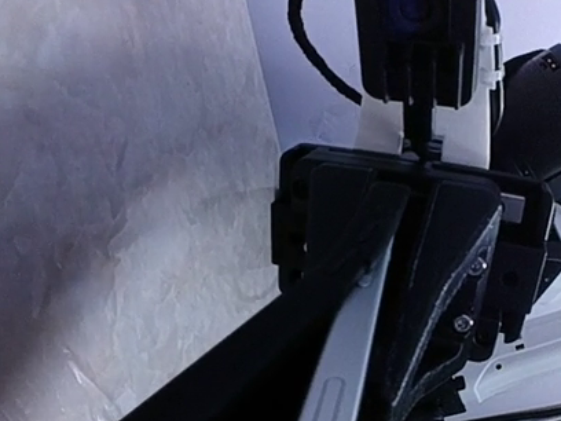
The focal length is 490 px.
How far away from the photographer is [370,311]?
87 mm

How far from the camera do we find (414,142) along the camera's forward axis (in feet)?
0.534

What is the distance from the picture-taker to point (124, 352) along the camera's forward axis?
19.0 centimetres

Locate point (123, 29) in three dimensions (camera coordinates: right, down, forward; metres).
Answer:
(-0.085, -0.097, 0.240)

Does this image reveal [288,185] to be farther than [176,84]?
No

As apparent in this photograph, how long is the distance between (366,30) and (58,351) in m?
0.143

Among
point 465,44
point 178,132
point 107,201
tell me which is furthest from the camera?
point 178,132

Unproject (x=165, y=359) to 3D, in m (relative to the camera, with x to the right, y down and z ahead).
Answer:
(-0.056, 0.071, 0.222)

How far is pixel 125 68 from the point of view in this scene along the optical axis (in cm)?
24.0

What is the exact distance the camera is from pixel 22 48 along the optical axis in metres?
0.160

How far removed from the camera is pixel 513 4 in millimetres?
551

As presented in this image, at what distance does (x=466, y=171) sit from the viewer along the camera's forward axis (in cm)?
15.7

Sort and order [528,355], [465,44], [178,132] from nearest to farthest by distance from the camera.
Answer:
1. [465,44]
2. [178,132]
3. [528,355]

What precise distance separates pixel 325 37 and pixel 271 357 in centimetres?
58.8

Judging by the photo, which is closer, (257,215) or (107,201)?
(107,201)

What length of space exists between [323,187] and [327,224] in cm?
1.4

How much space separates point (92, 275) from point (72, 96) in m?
0.075

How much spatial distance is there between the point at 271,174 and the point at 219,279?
0.211 meters

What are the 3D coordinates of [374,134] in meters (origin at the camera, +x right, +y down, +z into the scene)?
(0.033, -0.028, 0.171)

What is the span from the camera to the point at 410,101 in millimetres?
139

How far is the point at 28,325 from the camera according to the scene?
0.140 metres

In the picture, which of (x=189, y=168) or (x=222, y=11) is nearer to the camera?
(x=189, y=168)

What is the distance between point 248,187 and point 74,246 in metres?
0.243
